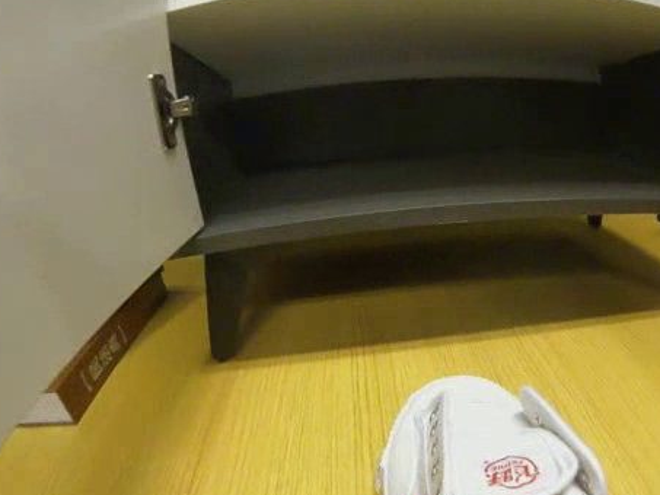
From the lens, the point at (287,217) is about 329 millimetres away.
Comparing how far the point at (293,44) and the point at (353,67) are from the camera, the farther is the point at (353,67).
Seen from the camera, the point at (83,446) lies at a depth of 283 millimetres.
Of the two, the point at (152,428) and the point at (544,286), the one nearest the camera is the point at (152,428).
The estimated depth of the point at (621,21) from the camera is 314 millimetres.
